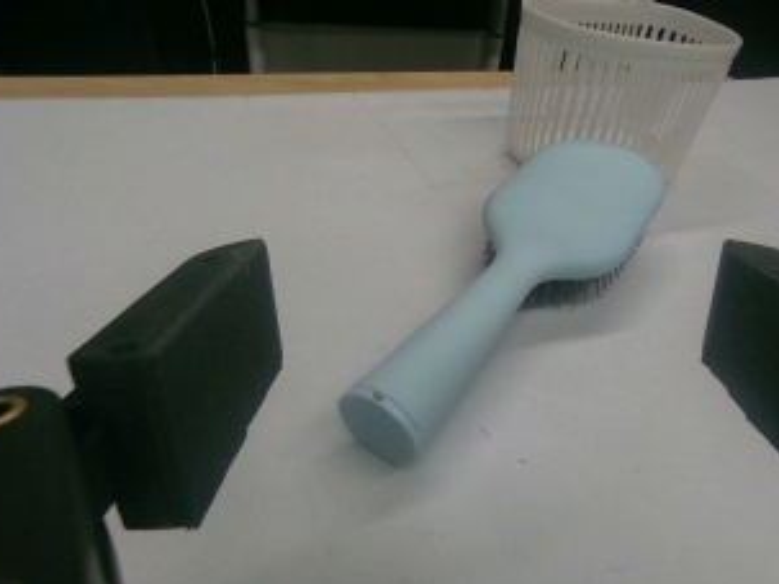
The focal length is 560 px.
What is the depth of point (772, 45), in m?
0.828
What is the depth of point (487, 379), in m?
0.221
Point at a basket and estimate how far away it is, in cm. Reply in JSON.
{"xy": [623, 63], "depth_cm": 30.1}
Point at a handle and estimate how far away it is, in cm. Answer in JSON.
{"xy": [399, 402], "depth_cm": 16.8}
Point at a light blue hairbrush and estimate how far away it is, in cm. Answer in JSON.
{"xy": [569, 212], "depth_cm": 25.6}
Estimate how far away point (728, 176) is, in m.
0.421
